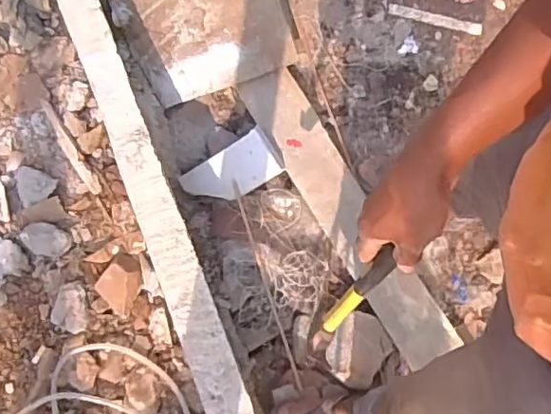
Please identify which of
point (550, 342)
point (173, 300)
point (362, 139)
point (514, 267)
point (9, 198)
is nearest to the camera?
point (550, 342)

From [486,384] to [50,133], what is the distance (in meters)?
0.870

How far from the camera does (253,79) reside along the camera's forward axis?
1.174 m

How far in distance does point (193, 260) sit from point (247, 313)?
27.9 cm

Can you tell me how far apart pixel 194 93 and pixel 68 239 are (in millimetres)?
406

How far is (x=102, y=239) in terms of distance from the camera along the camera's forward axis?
3.331 feet

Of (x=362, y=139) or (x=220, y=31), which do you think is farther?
(x=362, y=139)

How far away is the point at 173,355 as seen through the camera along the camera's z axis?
1012 millimetres

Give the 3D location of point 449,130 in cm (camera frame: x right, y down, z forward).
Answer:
(13.0, -5.8, 42.9)

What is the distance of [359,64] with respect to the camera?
1.342m

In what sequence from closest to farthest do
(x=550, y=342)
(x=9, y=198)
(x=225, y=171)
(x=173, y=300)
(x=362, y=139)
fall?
1. (x=550, y=342)
2. (x=173, y=300)
3. (x=9, y=198)
4. (x=225, y=171)
5. (x=362, y=139)

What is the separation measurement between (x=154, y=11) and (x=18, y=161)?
0.424 metres

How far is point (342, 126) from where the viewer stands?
4.252 ft

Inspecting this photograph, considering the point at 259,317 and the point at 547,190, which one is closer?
the point at 547,190

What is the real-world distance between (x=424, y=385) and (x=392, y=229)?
24.6 centimetres

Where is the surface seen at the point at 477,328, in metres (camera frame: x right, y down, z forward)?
(0.415, 0.247, 1.209)

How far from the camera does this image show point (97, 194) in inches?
40.94

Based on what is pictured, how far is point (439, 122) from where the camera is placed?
17.00 inches

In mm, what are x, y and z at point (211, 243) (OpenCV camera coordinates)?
(-130, 74, 1145)

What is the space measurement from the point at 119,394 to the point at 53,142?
0.480 m

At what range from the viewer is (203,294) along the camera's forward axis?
89.5cm

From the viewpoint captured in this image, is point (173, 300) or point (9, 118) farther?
point (9, 118)

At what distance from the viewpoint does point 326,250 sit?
1.211 m
